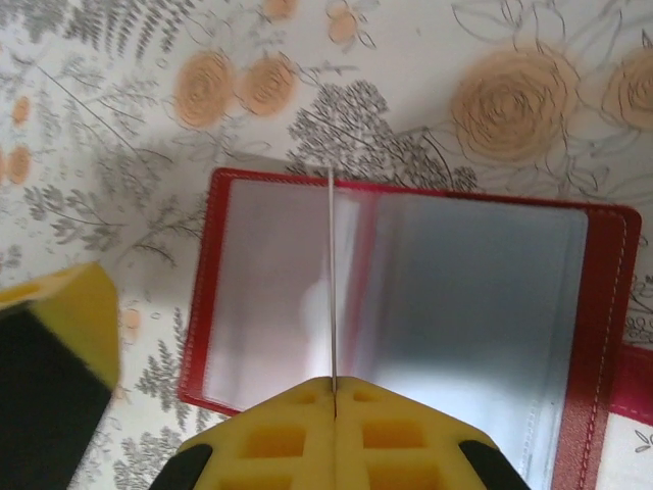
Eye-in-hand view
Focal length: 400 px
Tell me how far into the scene the point at x=65, y=70 sits, measured from the camera. Use a full sentence. From the viewpoint of this photo, the point at x=65, y=70 is 10.2 inches away.
I'd like the distance from the camera to the point at x=348, y=33. Use a full sentence. Judging by eye, the point at x=348, y=33 is 6.5 inches from the camera.
ok so the point at x=378, y=104 and the point at x=242, y=454, which one is further away from the camera in this shot
Use a full sentence. Out of the point at x=378, y=104 and the point at x=242, y=454, the one further from the camera is the point at x=378, y=104.
Please tell me the depth of the point at x=413, y=406 as seen from the camera. Use a full sentence. In camera coordinates, the point at x=413, y=406 has a depth of 2.9 inches.
What is the direct line distance between the point at x=598, y=50 and the point at x=378, y=104? Use a full sentence. The point at x=598, y=50 and the point at x=378, y=104 are 2.9 inches apart.
Based on this photo, what's the distance between the point at x=348, y=33 and the point at x=297, y=59? Use a full sentence. The actual distance between the point at x=348, y=33 and the point at x=297, y=59 is close to 1.0 inches.
